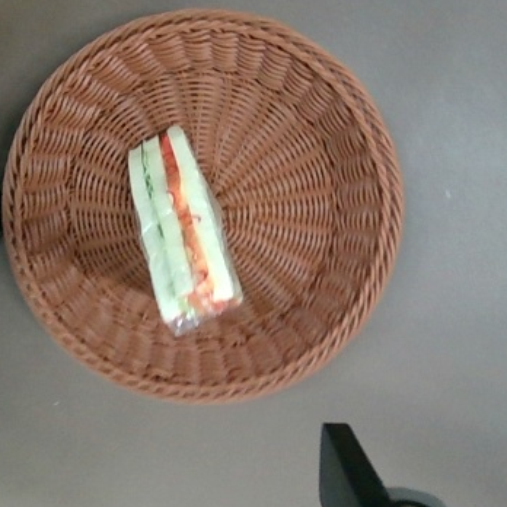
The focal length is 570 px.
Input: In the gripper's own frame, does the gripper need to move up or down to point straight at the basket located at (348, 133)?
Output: To aim directly at the basket located at (348, 133), the end effector must shift, in its own frame, up.
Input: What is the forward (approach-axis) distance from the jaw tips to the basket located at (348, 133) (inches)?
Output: I'd say 10.4 inches.
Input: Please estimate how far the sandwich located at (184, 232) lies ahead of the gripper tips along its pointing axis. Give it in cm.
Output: About 21.8 centimetres along the axis.
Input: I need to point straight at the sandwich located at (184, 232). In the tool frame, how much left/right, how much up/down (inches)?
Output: Shift 0.1 inches to the right and 1.1 inches up.
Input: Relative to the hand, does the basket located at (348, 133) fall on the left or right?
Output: The basket located at (348, 133)? right.
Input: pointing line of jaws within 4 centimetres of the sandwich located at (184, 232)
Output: yes
